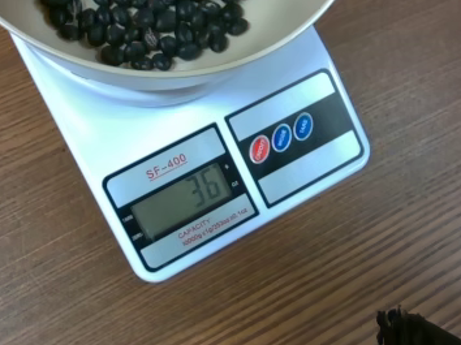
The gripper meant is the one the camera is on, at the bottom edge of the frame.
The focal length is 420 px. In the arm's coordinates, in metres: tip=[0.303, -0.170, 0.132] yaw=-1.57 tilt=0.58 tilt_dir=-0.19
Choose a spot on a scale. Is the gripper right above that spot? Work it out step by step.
Scale: pixel (199, 167)
Where the gripper would land: (163, 273)
Offset right in the picture ~ 0.018 m
Offset up in the picture ~ 0.056 m
Picture right, in the arm's axes = (cos(yaw), sin(yaw)) = (cos(-1.57), sin(-1.57)) = (0.001, -1.000)
Picture up, in the arm's axes = (-sin(yaw), cos(yaw)) = (1.000, 0.001)
Move = offset right * picture right + offset up * picture up = 0.018 * (0.001, -1.000) + 0.056 * (1.000, 0.001) = (0.056, -0.018) m
New position = tip + move = (0.303, -0.170) + (0.056, -0.018) = (0.359, -0.188) m
Length of the move = sqrt(0.056**2 + (-0.018)**2) = 0.059 m
Lined up (within 0.02 m)? 0.059 >= 0.02, so no
